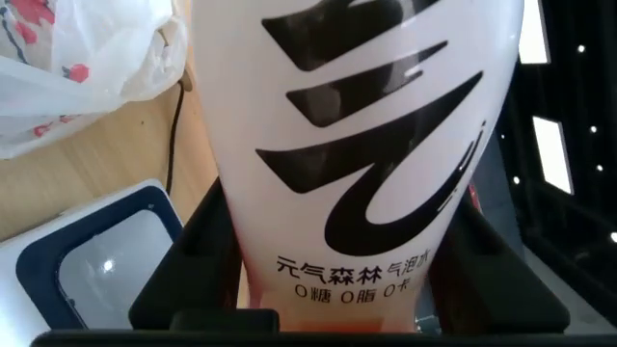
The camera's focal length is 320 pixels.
Has the bottle at column 357, row 144 got more than 7.7 centimeters of space between it and the camera? Answer: Nope.
Point column 235, row 317 nearer to the lens than point column 63, row 96? Answer: Yep.
Let me check the distance from the bottle at column 357, row 144 to point column 498, row 309. (Unit: cm) Reply in plain English. Answer: I get 4.7 centimeters.
Between point column 187, row 330 and point column 54, row 261, what's closest to the camera? Reply in plain English. Answer: Point column 187, row 330 is closer to the camera.
